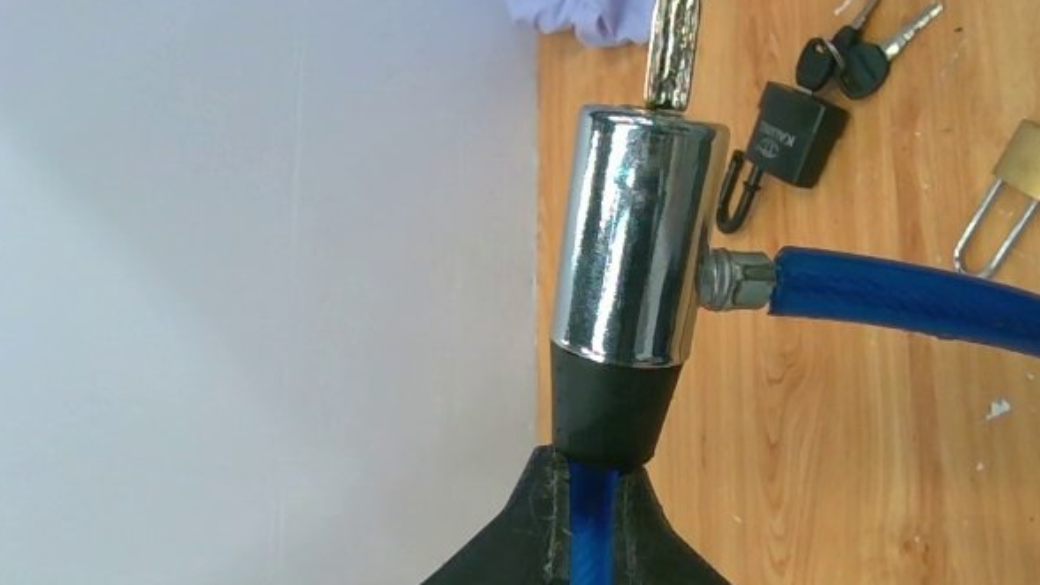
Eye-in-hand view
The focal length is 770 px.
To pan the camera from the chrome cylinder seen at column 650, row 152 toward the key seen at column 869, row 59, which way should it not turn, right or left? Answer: left
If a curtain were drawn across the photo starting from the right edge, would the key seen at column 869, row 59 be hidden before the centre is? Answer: yes
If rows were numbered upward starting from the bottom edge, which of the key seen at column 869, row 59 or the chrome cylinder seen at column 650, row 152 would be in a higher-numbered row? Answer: the key
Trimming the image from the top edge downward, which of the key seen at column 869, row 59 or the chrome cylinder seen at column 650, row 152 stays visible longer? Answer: the chrome cylinder
